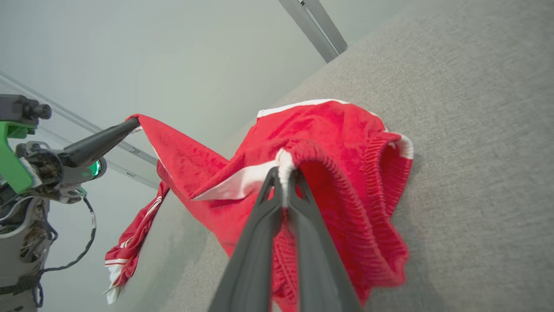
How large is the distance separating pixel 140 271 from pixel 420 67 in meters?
0.595

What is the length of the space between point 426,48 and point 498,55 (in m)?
0.066

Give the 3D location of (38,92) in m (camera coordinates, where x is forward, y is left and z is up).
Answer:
(0.861, 1.018, 0.269)

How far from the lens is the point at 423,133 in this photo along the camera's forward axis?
6.34 inches

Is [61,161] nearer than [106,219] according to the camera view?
Yes

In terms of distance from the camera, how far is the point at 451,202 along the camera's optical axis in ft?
0.413

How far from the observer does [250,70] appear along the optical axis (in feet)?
2.263

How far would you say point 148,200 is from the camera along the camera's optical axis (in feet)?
3.400

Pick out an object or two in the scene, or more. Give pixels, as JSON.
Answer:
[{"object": "elastic waistband", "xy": [329, 164]}]

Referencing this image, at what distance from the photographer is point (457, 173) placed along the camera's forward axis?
0.432 feet

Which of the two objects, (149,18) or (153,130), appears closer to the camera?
(153,130)

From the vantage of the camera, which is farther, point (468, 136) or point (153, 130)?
point (153, 130)

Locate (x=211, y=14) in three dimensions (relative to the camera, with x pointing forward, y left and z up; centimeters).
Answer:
(57.5, 17.5, 38.4)

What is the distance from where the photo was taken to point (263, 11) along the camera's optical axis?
55.7 cm

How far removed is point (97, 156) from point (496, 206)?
0.366 meters

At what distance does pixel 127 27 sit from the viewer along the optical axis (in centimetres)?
62.7

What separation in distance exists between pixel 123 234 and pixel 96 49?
614 millimetres

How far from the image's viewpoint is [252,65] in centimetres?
67.3
